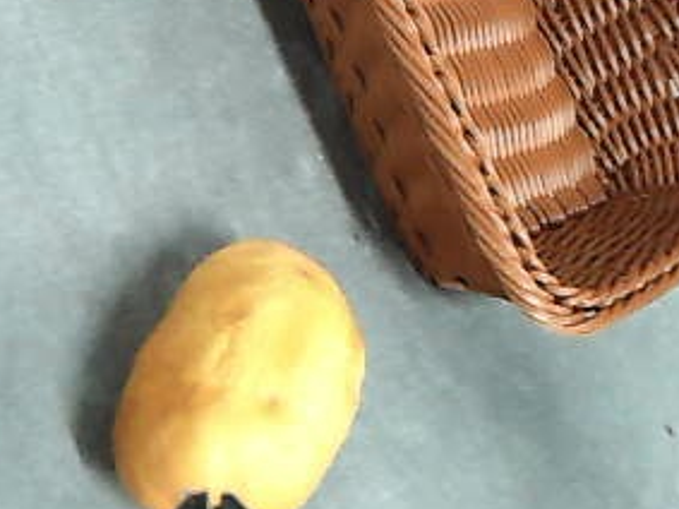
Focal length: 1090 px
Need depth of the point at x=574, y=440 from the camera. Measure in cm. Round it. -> Approximately 43 centimeters
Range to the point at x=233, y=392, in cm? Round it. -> Approximately 27 centimeters
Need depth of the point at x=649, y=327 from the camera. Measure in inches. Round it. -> Approximately 19 inches
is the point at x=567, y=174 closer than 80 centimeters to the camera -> Yep
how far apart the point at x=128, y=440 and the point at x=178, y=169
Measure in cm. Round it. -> Approximately 11 centimeters
